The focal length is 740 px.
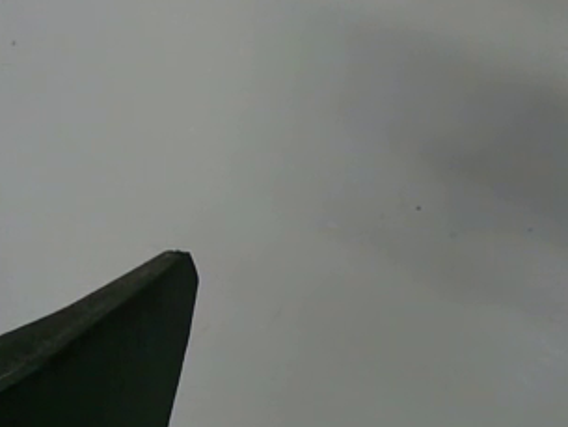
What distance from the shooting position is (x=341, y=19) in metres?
0.30

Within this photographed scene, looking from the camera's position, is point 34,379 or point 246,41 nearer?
point 34,379

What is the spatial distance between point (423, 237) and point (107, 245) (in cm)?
17.2

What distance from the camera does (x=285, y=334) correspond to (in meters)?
0.35

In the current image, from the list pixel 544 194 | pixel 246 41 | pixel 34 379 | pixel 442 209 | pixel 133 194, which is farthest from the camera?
pixel 133 194

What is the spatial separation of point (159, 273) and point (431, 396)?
0.21 meters

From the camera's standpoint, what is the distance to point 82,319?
112 mm

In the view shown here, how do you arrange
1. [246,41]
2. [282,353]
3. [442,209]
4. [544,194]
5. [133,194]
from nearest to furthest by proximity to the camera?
[544,194] → [442,209] → [246,41] → [282,353] → [133,194]

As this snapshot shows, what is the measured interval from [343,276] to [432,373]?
0.188 ft

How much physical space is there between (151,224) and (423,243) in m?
0.14

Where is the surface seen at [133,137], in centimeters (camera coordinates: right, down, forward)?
(-7.2, -3.8, 37.3)

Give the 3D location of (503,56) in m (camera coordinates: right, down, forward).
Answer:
(0.085, -0.061, 0.273)

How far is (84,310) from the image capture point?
0.389ft

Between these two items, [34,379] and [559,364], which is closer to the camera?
[34,379]

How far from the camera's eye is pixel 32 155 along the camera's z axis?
410 mm

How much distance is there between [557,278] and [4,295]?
30.6 centimetres

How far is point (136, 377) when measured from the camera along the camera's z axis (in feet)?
0.41

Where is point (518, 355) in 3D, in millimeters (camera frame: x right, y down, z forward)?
(96, 59, 294)

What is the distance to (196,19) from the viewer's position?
1.121 feet

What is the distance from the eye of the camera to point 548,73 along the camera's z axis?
265 mm

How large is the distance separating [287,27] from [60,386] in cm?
24.3

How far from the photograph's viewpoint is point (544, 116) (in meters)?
0.27

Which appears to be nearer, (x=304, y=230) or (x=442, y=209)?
(x=442, y=209)
